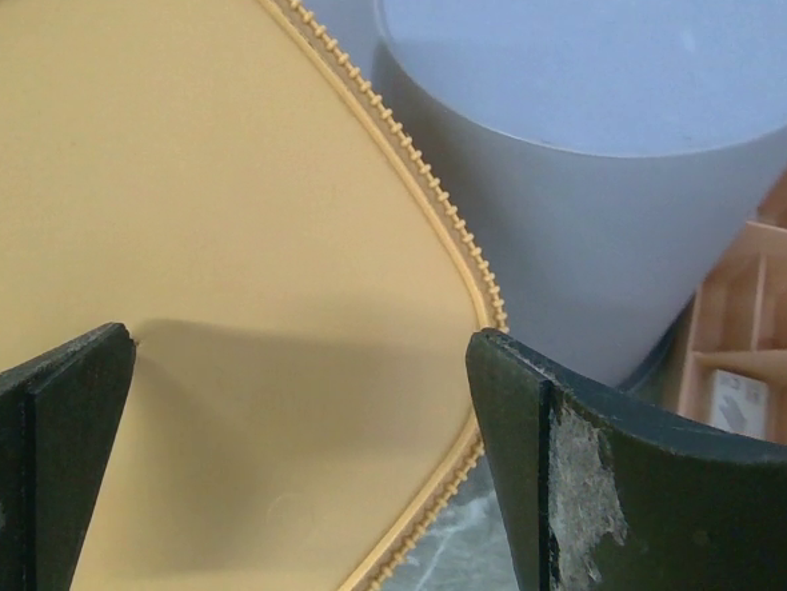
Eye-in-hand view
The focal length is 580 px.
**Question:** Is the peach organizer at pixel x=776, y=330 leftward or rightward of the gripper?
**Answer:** Should be right.

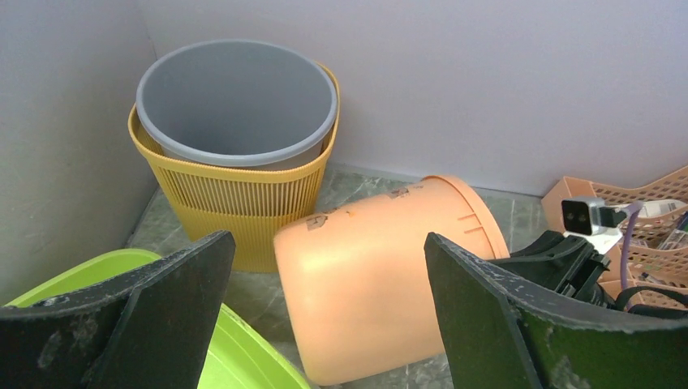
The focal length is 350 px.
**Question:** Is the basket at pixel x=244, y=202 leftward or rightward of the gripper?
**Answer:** Should be left.

